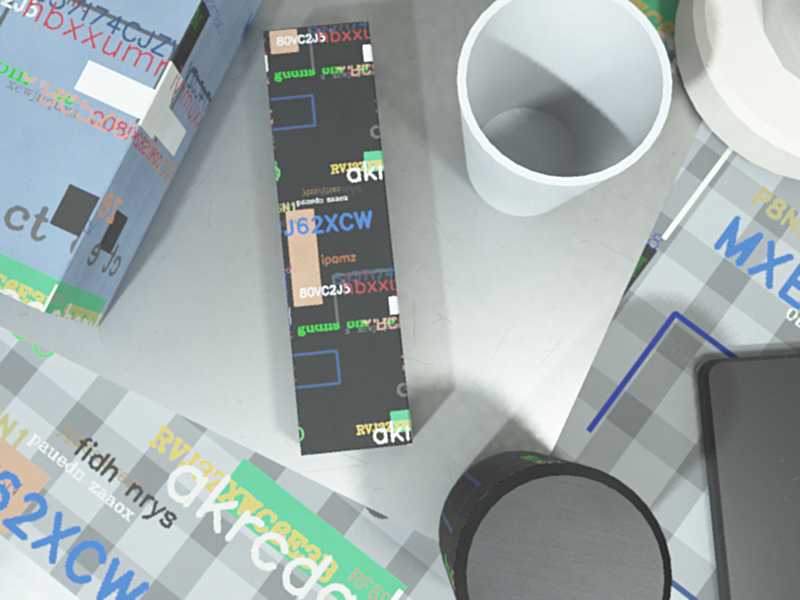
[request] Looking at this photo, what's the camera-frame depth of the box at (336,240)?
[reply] 39.1 centimeters
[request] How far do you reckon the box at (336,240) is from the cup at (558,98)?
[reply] 12.2 centimeters
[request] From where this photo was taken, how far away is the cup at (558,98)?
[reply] 41.7 centimeters
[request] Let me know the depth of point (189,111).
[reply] 41.5 centimeters
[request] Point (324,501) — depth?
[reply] 41.8 centimeters
